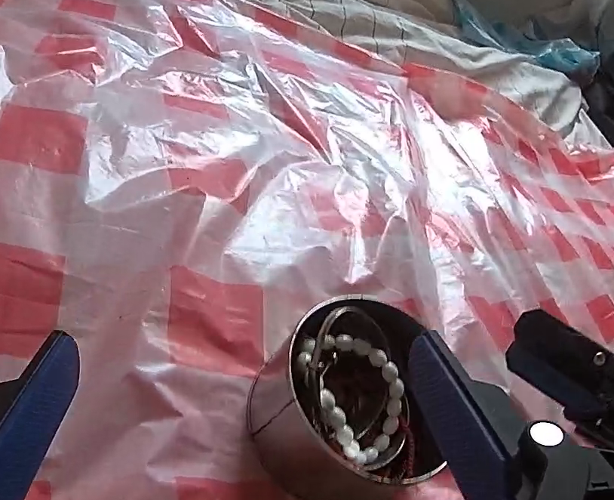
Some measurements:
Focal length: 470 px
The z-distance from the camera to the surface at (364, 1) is 30.3 inches.
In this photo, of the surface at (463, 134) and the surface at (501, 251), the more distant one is the surface at (463, 134).
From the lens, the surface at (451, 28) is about 36.0 inches away.
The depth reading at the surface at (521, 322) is 7.2 inches.
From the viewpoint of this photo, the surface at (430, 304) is 12.3 inches away.
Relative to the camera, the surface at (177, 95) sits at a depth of 13.8 inches.
